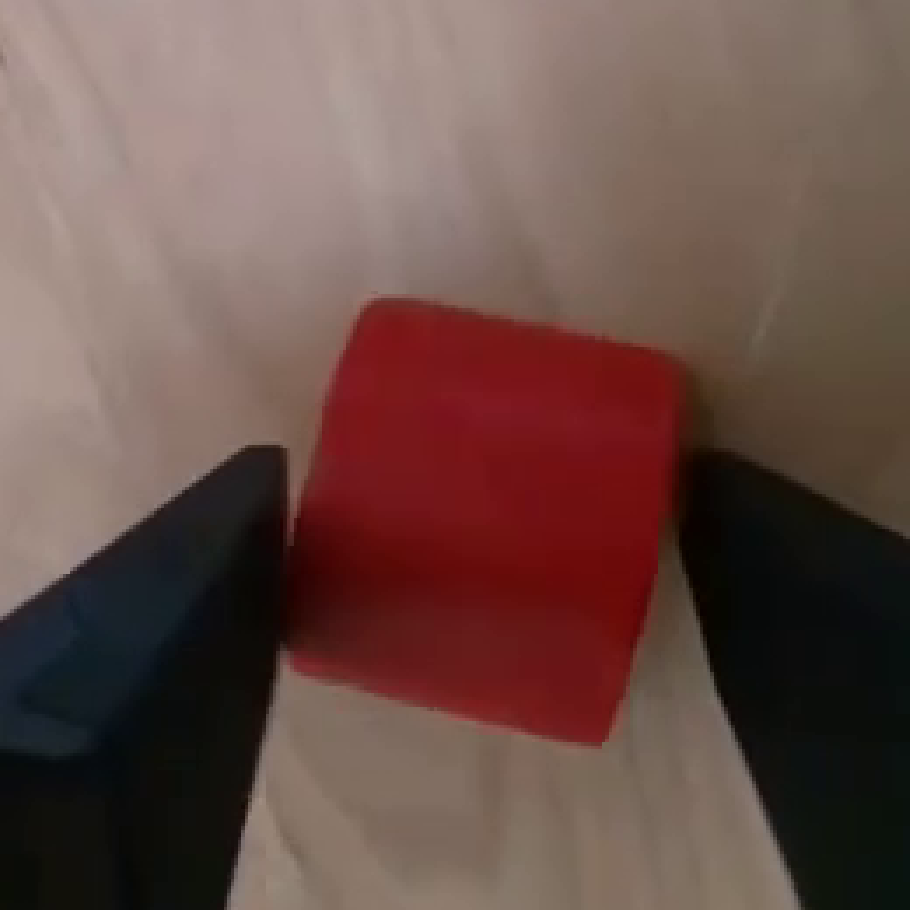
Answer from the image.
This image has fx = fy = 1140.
From the lens, the red block is about 91 mm away.
Width-wise, the red block comes in at 28 mm.
